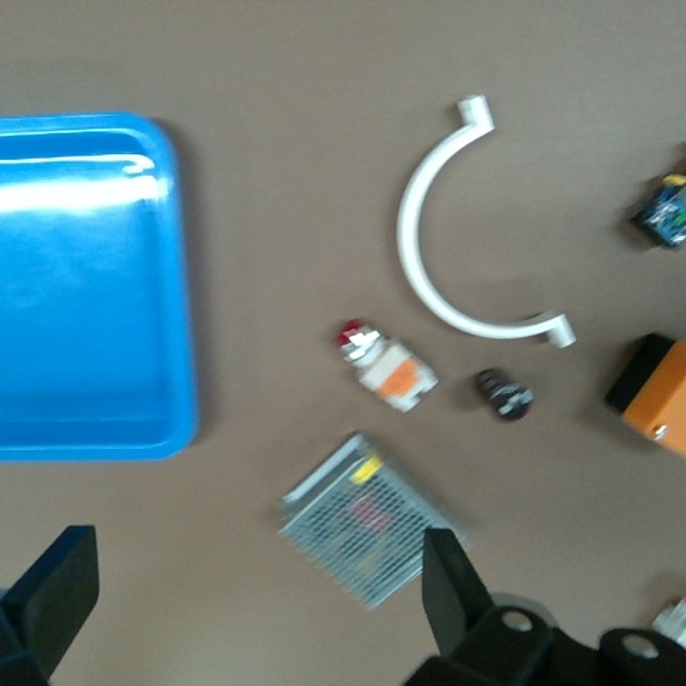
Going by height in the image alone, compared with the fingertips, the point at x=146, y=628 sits lower.
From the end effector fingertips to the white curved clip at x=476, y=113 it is 342 mm.
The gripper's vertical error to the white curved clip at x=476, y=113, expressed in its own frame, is 206 mm up.
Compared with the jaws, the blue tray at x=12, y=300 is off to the left.
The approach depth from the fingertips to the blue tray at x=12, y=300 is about 293 mm.
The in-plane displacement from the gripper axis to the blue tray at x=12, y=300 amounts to 221 mm left and 76 mm up.
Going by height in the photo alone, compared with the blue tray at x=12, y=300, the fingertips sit lower.
